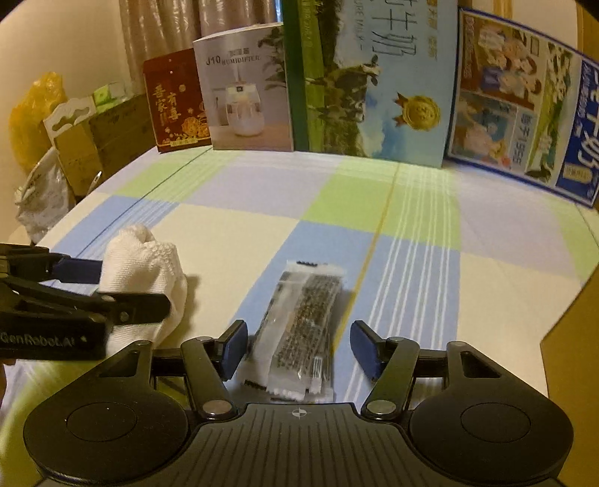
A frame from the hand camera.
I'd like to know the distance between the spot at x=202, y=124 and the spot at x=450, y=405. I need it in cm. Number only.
46.0

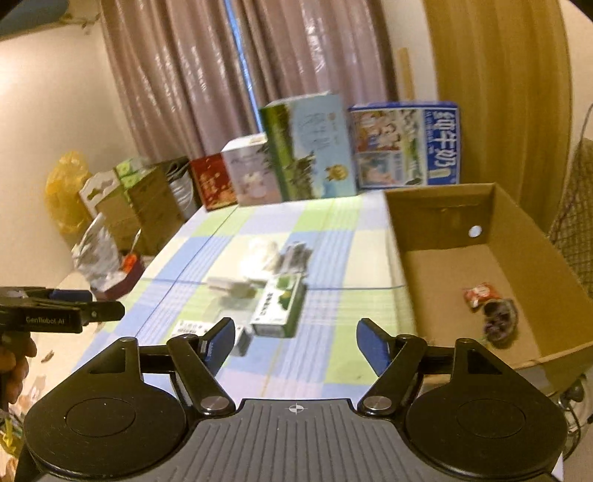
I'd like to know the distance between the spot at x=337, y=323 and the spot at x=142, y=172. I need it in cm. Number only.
147.2

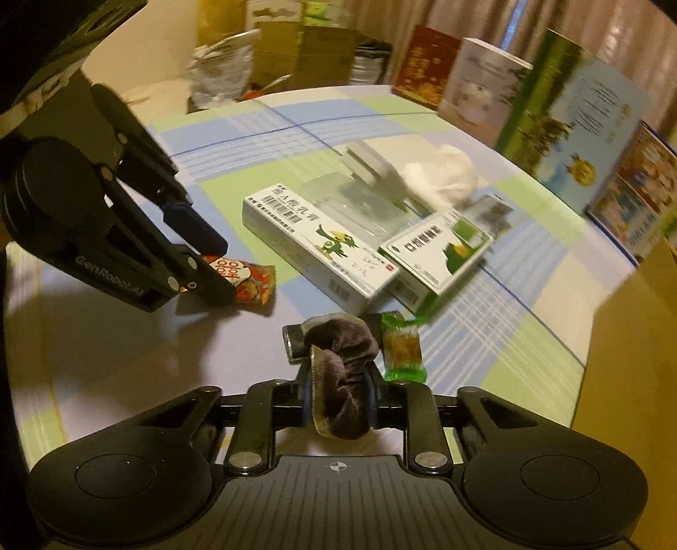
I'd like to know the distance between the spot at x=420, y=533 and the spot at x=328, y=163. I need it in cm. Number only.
34.7

